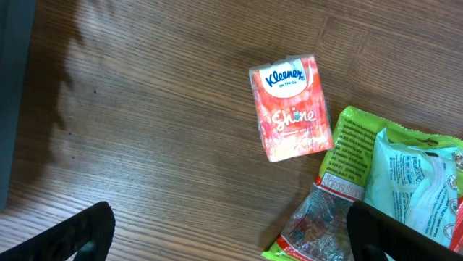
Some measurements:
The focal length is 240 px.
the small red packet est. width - 5.0 cm
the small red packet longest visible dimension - 7.3 cm
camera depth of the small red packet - 18.0 cm
